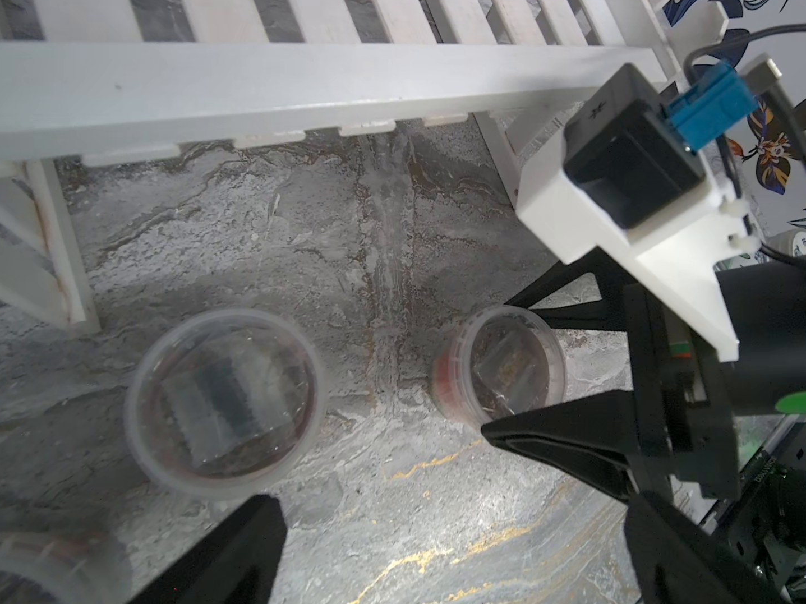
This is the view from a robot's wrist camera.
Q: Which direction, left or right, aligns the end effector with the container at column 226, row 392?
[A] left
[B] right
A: A
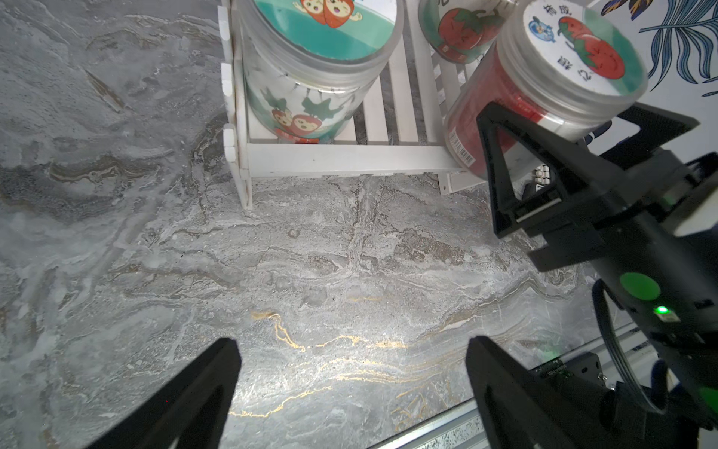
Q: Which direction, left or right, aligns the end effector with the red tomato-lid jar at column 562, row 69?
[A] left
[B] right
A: B
